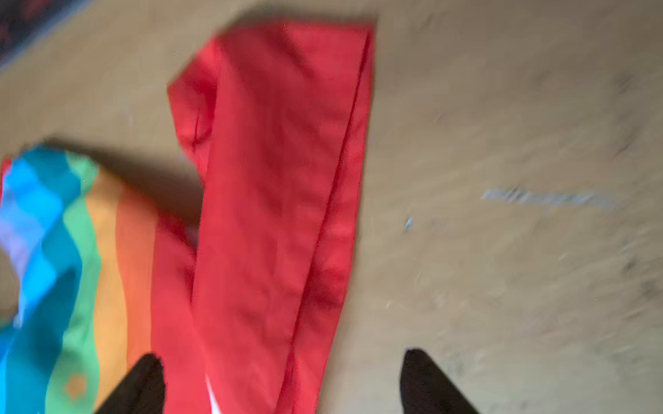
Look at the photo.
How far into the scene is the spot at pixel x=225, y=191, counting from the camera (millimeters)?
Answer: Looks like 236 mm.
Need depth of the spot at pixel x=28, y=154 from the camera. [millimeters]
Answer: The depth is 356 mm.
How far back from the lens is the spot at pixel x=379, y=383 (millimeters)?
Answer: It's about 265 mm away.
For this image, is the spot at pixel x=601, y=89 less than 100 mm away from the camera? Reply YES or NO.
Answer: NO
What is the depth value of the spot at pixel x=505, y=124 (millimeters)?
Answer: 248 mm, roughly.
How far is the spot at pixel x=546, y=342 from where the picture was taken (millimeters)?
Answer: Looks like 238 mm.
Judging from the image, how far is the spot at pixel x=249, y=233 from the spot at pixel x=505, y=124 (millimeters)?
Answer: 169 mm
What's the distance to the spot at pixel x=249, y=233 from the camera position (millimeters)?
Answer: The depth is 238 mm.
